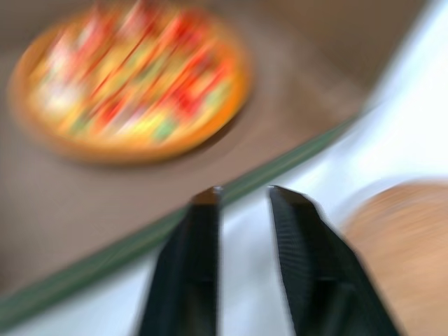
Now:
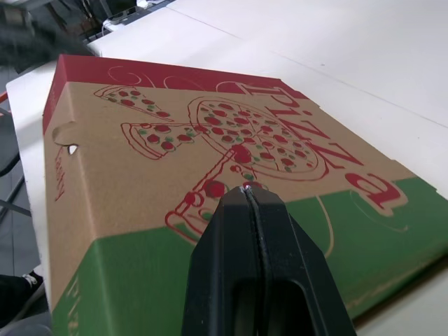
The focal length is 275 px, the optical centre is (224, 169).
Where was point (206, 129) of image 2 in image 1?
out of view
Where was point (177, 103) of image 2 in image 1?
out of view
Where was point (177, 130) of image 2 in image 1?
out of view
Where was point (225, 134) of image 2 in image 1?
out of view
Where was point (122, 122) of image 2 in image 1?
out of view
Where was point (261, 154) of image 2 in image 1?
out of view
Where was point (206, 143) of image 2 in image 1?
out of view
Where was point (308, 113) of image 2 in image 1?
out of view
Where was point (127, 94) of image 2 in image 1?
out of view
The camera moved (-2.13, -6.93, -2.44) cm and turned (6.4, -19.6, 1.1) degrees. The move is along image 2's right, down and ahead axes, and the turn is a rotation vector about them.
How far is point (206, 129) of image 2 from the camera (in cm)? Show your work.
In image 1: out of view, so can't triangulate
Estimated depth ≈ 16.7 cm
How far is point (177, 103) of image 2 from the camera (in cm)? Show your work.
In image 1: out of view, so can't triangulate
Estimated depth ≈ 18.3 cm
